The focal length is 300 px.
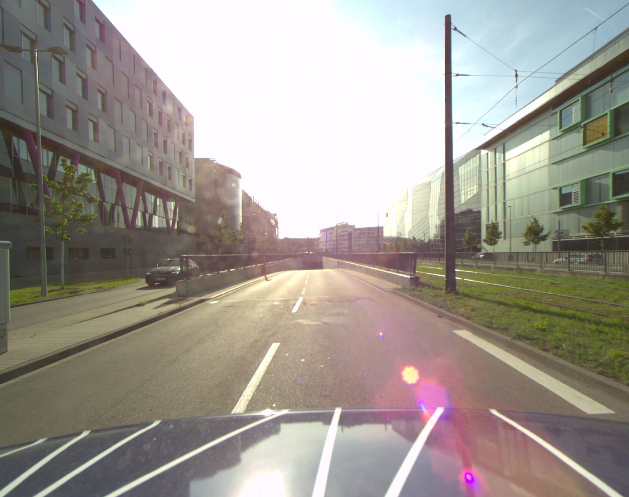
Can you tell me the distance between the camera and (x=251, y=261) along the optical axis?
83.9 feet

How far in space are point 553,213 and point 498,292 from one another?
43.0 m

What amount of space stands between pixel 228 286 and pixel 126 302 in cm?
630

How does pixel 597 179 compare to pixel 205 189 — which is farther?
pixel 205 189

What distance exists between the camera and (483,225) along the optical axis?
6061cm

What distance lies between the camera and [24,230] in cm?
2551

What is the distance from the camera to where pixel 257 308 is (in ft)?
33.1

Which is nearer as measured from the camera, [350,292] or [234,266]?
[350,292]

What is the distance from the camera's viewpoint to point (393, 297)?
1097cm

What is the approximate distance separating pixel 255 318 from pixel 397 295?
5.15 metres

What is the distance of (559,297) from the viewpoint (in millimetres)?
9129

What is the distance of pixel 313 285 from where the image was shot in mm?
17134

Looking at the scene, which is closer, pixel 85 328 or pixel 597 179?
pixel 85 328

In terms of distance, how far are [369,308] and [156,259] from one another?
43.2 m

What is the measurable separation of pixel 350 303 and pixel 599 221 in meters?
34.7

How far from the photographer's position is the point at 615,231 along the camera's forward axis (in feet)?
93.0

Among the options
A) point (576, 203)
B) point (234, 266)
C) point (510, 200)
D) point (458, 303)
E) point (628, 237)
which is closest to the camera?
point (458, 303)

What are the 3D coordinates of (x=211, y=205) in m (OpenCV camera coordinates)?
(-22.79, -9.46, 70.53)

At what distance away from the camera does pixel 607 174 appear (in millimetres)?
33579

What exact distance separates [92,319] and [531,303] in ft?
39.7

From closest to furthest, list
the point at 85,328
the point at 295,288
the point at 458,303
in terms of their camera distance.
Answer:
the point at 85,328 → the point at 458,303 → the point at 295,288

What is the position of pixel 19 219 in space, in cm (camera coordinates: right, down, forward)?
(-2236, -215, 2517)

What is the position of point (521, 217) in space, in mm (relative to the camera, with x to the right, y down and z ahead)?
(35419, -5217, 48711)
